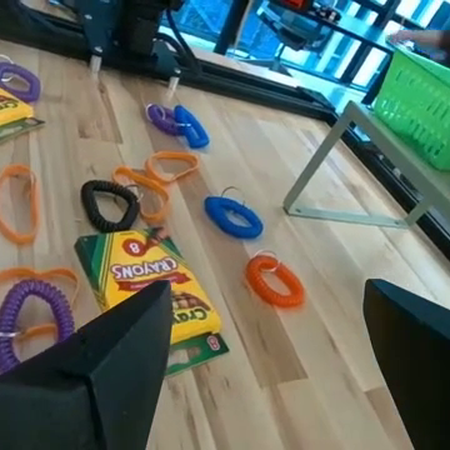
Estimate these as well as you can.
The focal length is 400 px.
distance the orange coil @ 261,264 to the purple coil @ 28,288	7.6 in
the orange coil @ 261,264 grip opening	2.2 in
